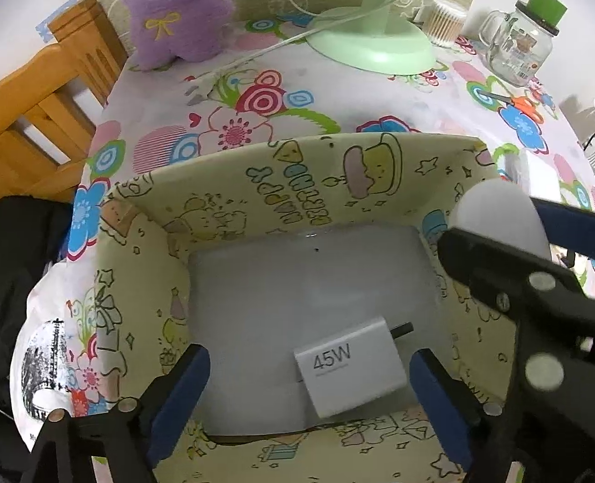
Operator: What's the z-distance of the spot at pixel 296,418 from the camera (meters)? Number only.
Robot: 0.155
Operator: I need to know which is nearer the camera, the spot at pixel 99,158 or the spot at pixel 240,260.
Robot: spot at pixel 240,260
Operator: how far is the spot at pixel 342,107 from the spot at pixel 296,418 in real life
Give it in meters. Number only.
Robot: 0.266
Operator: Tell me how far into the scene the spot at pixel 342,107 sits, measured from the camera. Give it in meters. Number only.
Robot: 0.248
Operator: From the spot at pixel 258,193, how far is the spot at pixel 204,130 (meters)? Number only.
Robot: 0.152
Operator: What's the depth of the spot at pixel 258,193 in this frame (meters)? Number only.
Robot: 0.134
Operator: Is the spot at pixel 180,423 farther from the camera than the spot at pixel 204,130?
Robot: no
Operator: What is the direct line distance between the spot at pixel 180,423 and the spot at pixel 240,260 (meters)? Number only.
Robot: 0.124
